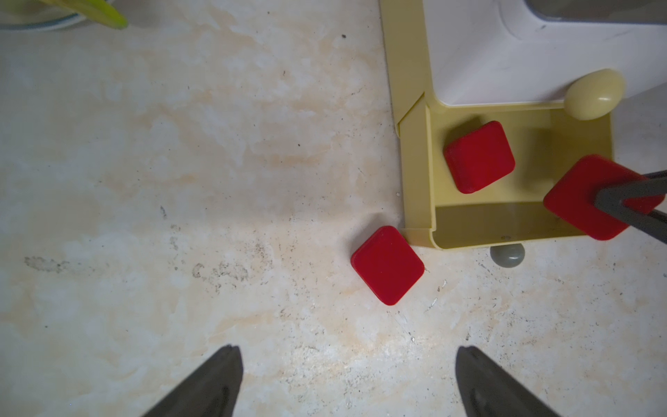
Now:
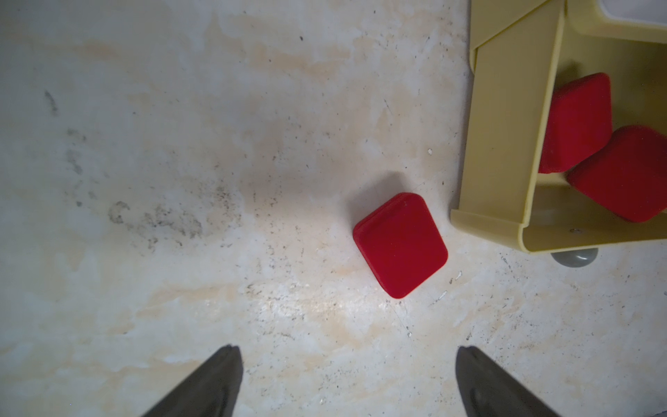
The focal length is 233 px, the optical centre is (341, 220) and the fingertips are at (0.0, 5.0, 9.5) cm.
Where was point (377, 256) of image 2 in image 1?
[368, 275]
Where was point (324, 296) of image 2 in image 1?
[337, 313]
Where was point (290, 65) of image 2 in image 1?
[294, 161]
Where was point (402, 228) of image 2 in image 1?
[383, 251]
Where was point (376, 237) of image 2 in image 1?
[364, 261]
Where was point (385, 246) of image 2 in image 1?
[373, 266]
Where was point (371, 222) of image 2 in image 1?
[360, 251]
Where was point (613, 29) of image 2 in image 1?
[457, 110]
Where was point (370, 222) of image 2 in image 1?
[360, 251]
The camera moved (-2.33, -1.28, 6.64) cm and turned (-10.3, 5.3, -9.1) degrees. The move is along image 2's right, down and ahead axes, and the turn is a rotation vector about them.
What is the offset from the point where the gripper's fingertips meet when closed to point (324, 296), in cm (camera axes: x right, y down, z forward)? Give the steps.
Same point in image 1: (337, 313)
Lens distortion: small, but non-square pixels can throw off triangulation
Estimated depth ≈ 17.5 cm
Right of the camera ≈ -1.3 cm
Down from the camera ≈ 5.3 cm
From the fingertips = (right, down, depth) - fingertips = (-1.3, 5.3, 17.5) - (0.0, 5.0, 9.5) = (-1.3, 0.3, 8.0) cm
Would the fingertips close on that exact spot? no
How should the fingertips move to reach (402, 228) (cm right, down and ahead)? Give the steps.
Same point in image 1: (383, 251)
Lens distortion: small
With the camera's turn undone = (383, 251) rotated by (10.3, -5.3, 9.1) degrees = (359, 213)
Shift in x = 359 - 402 = -43 px
Pixels from centre = 359 - 341 = 18 px
Depth = (focal length · move right - pixels from centre · move ahead) / shift = (233 · (-2.33) - 18 · 6.64) / (-43) = (-542.89 - 119.52) / (-43) = -662.41 / (-43) = 15.4 cm
Right of the camera = (x - centre x) · depth / focal length = (402 - 341) · 15.4 / 233 = 4.0 cm
Down from the camera = (y - centre y) · depth / focal length = (228 - 220) · 15.4 / 233 = 0.5 cm
From the fingertips = (right, down, depth) - fingertips = (4.0, 0.5, 15.4) - (0.0, 5.0, 9.5) = (4.0, -4.5, 5.9) cm
Would the fingertips close on that exact spot? no
